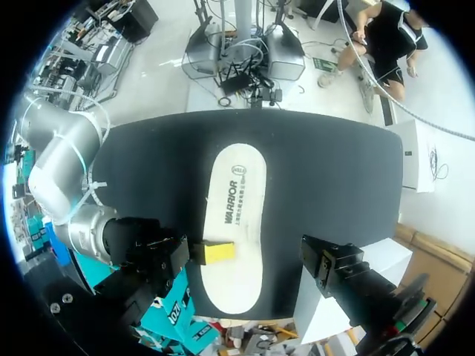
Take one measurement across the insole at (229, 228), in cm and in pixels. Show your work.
Actual size ≈ 6.8 cm
Edges: (204, 227), (260, 230)
Size in pixels = sqrt((260 - 204)^2 + (230 - 227)^2) = 56 px
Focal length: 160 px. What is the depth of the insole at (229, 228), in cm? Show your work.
Depth = focal length * actual size / size in pixels = 160 * 6.8 / 56 = 19.4 cm
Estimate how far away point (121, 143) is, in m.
0.348
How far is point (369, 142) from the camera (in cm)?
34.5
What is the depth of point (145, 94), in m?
0.994
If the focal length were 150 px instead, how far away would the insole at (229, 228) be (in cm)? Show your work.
Depth = focal length * actual size / size in pixels = 150 * 6.8 / 56 = 18.2 cm
